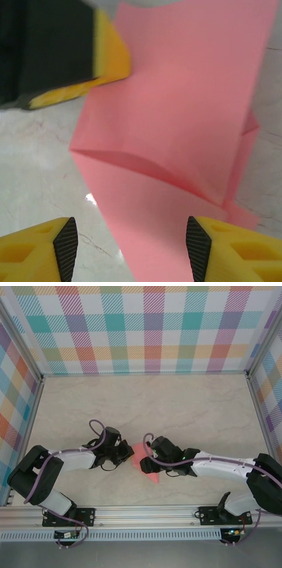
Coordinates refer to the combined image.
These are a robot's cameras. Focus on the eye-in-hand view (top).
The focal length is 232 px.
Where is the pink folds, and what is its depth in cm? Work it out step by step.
Location: (177, 129)
Opposite edges: (75, 128), (252, 145)
Apparent size = sqrt((252 - 75)^2 + (145 - 128)^2) = 178 px
True size: about 10.6 cm
Depth = focal length * true size / apparent size = 232 * 10.6 / 178 = 13.8 cm
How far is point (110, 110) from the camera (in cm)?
14.5
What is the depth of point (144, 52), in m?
0.146
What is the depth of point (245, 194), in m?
0.134
